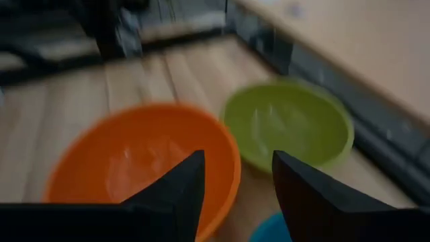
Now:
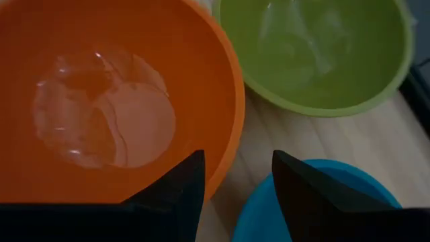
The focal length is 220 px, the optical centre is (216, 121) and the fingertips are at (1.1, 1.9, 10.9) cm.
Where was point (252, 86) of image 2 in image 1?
[250, 159]
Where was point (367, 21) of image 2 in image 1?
[321, 115]
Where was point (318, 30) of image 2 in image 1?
[291, 124]
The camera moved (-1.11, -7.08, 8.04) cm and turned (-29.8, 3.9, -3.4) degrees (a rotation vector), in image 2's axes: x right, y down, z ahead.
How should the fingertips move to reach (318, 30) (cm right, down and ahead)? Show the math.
Same point in image 1: (291, 124)
Lens distortion: small
Corrected for the turn = (291, 124) rotated by (29.8, -3.9, 3.4) degrees = (287, 5)
Disparity in x = 287 - 318 = -31 px
Pixels from centre = 287 - 216 = 71 px
Depth = (focal length * move right - pixels from centre * move ahead) / disparity = (220 * (-1.11) - 71 * 8.04) / (-31) = (-244.2 - 570.84) / (-31) = -815.04 / (-31) = 26.3 cm
Right of the camera ≈ 12.3 cm
Down from the camera ≈ -11.0 cm
From the fingertips = (right, down, depth) - fingertips = (12.3, -11.0, 26.3) - (1.1, 1.9, 10.9) = (11.2, -12.9, 15.4) cm
Is that point where the fingertips would close? no
